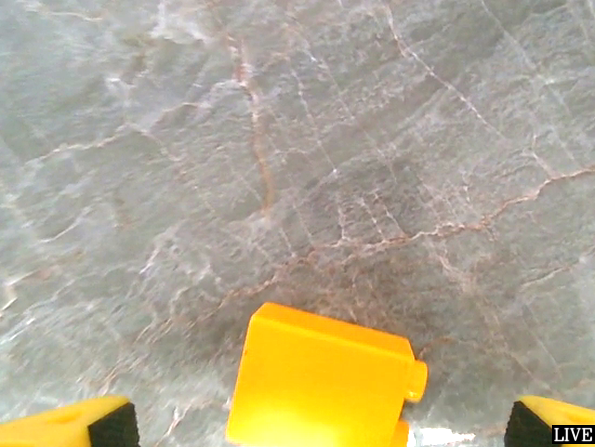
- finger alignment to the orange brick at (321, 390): 0.0 inches to the left, 0.1 inches up
